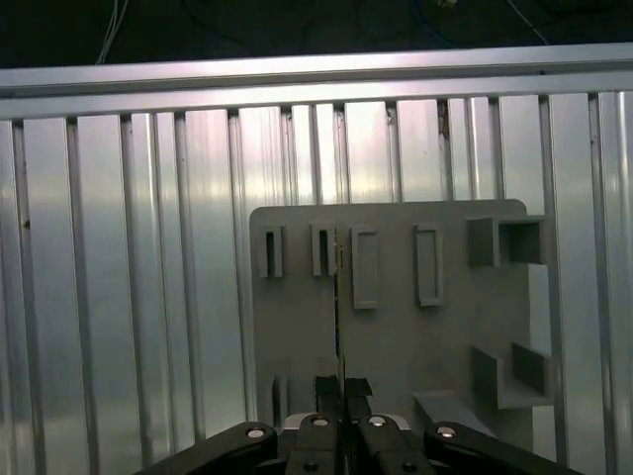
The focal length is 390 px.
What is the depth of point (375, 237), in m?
0.279
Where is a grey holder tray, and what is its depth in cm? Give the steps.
Position in the image: (436, 301)
Edge pixels: (254, 324), (528, 324)
Apparent span = 528 - 254 = 274 px
Physical span ≈ 20.4 cm
Depth = focal length × physical span / apparent span = 390 × 20.4 / 274 = 29.0 cm
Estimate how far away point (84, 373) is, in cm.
28.9
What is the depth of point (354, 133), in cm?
29.6
